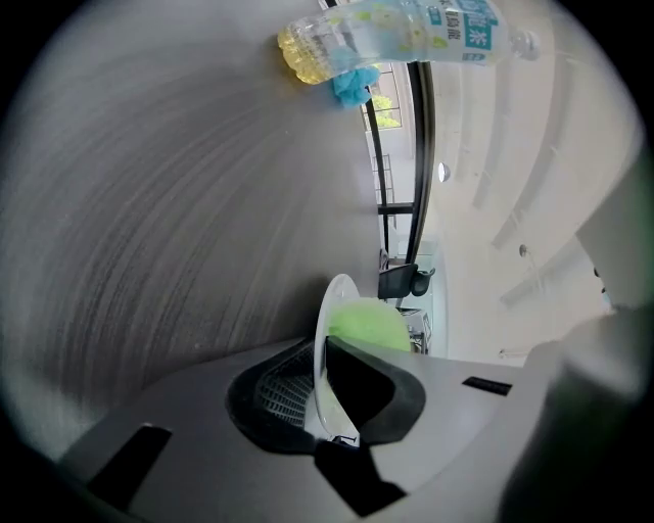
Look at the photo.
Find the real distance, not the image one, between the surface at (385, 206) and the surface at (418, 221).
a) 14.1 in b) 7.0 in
b
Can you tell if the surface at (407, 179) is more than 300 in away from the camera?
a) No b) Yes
a
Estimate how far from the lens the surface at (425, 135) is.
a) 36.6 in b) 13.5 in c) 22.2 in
b
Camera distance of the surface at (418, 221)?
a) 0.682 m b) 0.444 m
a
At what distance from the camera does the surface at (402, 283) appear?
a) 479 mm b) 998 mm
b
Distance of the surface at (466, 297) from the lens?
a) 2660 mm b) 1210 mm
a
